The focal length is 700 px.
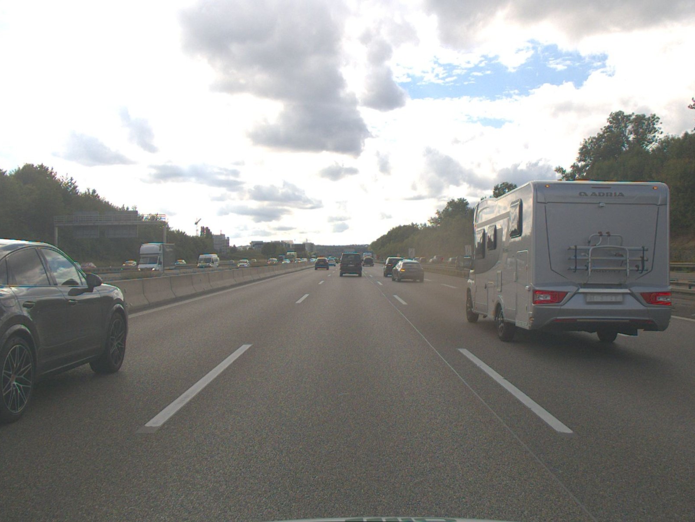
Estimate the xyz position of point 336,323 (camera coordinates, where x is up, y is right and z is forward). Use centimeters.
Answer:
(-139, -25, 1650)

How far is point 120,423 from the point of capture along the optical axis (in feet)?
21.6

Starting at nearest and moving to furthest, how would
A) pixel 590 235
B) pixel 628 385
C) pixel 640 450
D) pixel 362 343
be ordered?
pixel 640 450 < pixel 628 385 < pixel 590 235 < pixel 362 343

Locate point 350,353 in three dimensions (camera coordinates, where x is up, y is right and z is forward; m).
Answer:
(-1.43, 0.05, 11.45)

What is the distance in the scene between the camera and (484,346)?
1230 cm

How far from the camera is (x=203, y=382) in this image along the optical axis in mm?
8626

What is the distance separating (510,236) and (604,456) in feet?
25.6

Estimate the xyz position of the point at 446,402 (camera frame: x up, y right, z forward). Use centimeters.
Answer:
(-144, 106, 748)

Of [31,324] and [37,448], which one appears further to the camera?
[31,324]

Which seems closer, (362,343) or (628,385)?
(628,385)

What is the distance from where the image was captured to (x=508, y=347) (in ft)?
40.4

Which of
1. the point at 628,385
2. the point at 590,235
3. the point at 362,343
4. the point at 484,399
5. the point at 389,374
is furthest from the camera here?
the point at 362,343

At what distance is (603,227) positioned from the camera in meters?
10.2

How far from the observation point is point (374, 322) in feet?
55.3

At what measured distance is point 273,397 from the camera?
7.81 m

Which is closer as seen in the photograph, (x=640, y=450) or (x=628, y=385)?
(x=640, y=450)

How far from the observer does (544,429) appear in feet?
20.8

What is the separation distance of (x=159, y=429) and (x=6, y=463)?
1337mm

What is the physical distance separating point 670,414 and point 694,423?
0.30m

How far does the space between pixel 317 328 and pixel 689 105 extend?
6874 cm

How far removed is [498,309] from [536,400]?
612 centimetres

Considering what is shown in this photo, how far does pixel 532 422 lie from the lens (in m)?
6.61

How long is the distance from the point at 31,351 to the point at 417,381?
14.7ft
